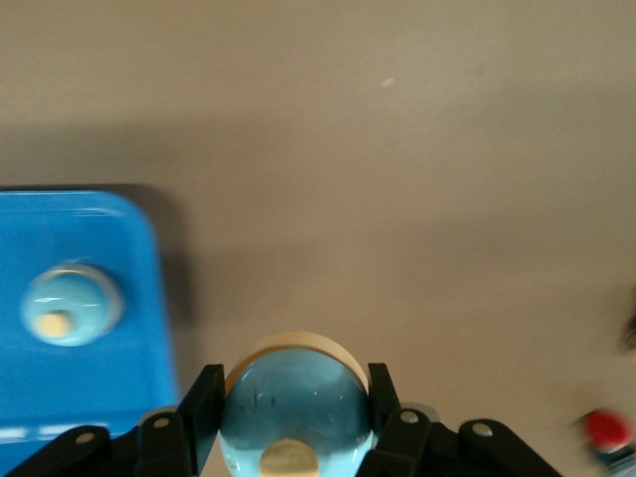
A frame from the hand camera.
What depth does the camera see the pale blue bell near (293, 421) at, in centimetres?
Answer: I'd say 12.4 cm.
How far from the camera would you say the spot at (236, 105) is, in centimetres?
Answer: It's roughly 28.2 cm from the lens.
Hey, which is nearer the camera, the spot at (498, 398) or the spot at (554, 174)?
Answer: The spot at (554, 174), I think.
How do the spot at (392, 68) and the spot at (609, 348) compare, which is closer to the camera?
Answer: the spot at (392, 68)
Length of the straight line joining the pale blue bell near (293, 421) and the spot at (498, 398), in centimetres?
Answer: Approximately 34.2 cm.
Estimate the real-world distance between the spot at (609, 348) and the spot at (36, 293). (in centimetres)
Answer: Estimated: 51.2 cm.
